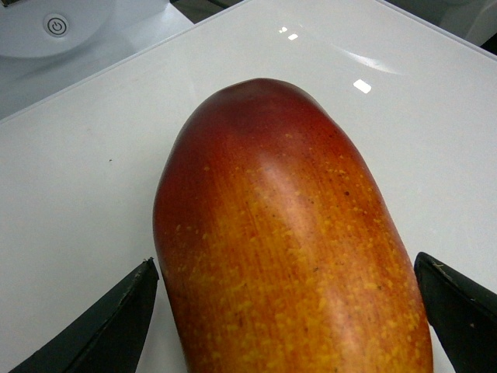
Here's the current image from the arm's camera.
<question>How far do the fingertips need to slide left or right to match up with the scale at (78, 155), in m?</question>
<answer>0.10 m to the left</answer>
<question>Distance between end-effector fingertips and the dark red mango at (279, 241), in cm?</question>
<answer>4 cm</answer>
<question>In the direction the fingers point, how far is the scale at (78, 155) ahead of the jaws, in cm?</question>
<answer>7 cm</answer>
